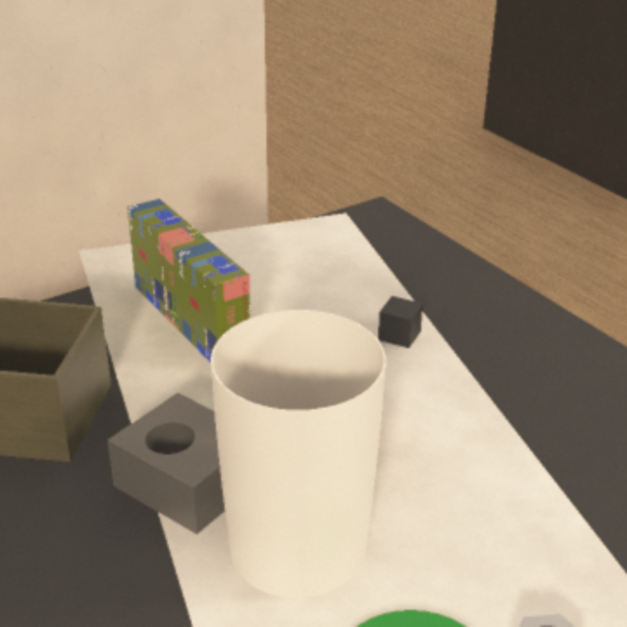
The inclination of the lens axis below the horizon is 33°.
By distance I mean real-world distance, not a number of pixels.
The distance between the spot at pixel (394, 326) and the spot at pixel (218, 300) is 14.8 cm.
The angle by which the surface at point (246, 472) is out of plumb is 2°.
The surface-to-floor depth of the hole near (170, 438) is 2.0 cm.
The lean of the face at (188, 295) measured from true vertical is 0°.
